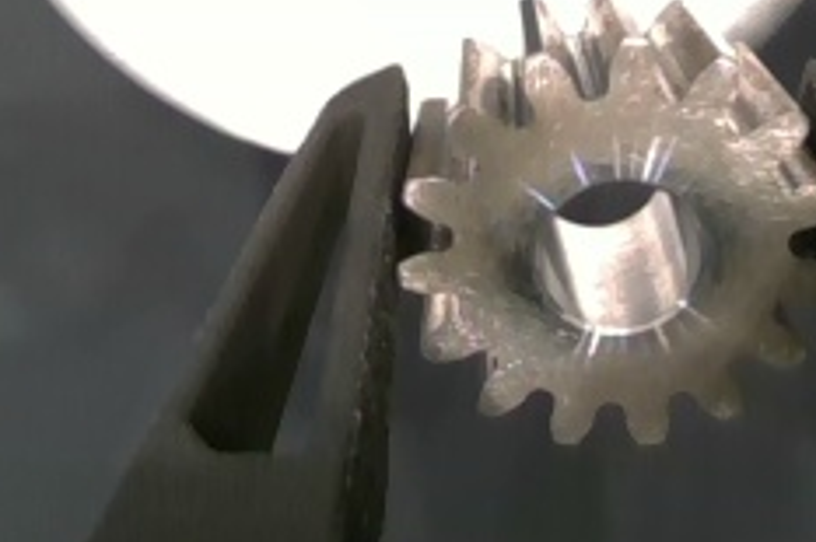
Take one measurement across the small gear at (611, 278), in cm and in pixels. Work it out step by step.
Real size ≈ 3.8 cm
Edges: (594, 418), (642, 33)
Apparent size = √((642 − 594)² + (418 − 33)²) = 388 px
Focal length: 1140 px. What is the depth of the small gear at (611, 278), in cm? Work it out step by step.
Depth = focal length × real size / apparent size = 1140 × 3.8 / 388 = 11.2 cm
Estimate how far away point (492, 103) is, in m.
0.10
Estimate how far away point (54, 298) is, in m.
0.21
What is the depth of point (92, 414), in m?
0.21
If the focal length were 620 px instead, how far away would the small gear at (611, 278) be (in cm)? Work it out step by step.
Depth = focal length × real size / apparent size = 620 × 3.8 / 388 = 6.1 cm
